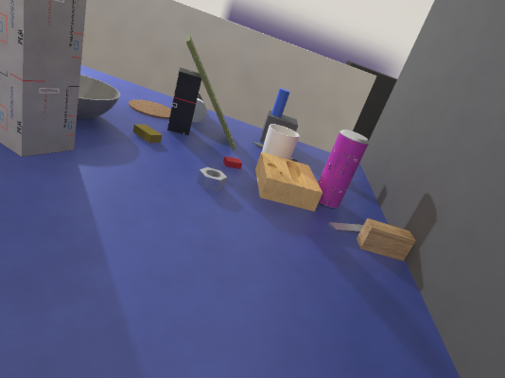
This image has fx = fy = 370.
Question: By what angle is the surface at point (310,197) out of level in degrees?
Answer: 90 deg

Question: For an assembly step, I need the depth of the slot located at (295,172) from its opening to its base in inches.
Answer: 0.5 inches

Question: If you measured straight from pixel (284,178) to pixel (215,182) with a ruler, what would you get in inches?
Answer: 4.7 inches

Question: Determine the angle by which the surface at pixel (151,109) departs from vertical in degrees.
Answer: 89 deg

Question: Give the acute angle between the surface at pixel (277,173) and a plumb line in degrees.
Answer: 89 deg

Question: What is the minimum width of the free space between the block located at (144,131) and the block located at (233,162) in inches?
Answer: 4.7 inches

